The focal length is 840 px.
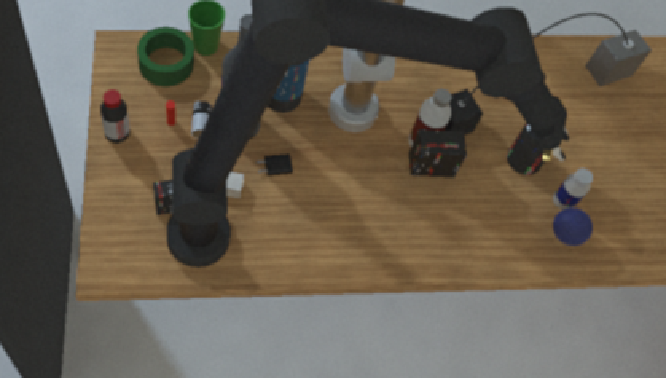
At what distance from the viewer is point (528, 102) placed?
45.15 inches

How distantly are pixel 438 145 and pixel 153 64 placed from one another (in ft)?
1.764

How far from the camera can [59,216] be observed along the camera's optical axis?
2.042 m

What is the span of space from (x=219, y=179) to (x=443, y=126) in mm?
488

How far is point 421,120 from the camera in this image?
1.493m

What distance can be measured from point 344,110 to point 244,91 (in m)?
0.568

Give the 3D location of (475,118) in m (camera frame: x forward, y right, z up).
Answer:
(1.548, 0.261, 0.130)

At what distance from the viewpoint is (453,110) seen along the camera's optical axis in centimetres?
153.4

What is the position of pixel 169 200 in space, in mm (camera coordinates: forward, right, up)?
(1392, -272, -18)

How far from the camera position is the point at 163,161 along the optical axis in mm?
1480

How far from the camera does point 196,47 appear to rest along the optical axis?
62.09 inches

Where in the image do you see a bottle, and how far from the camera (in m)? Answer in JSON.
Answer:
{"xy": [572, 189], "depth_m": 1.496}

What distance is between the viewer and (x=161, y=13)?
265.4 cm

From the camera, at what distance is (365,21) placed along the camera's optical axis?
0.928 meters

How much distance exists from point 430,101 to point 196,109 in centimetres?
42.0
